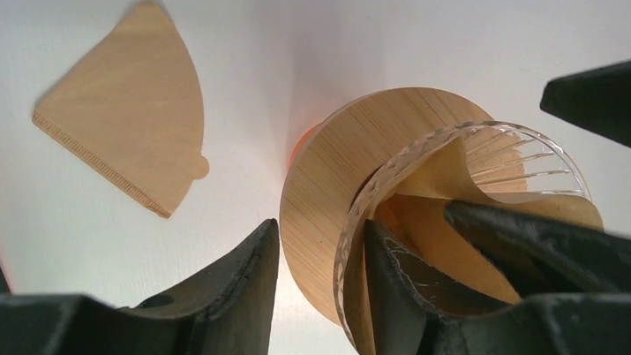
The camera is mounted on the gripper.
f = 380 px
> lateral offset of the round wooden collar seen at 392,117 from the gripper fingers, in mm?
31 millimetres to the right, approximately.
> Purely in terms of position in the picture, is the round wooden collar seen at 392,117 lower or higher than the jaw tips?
The round wooden collar seen at 392,117 is higher in the picture.
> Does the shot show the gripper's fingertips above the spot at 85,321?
Yes.
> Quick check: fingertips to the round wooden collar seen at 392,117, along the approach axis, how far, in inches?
2 inches forward.
